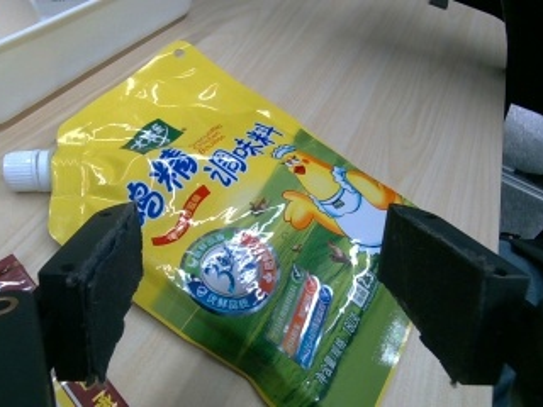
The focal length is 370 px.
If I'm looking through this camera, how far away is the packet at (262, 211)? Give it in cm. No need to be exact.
18cm

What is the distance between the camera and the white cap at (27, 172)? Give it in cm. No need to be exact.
18cm

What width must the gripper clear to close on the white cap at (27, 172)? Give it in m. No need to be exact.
0.02m

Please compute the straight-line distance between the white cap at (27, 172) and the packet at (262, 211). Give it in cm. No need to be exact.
11cm

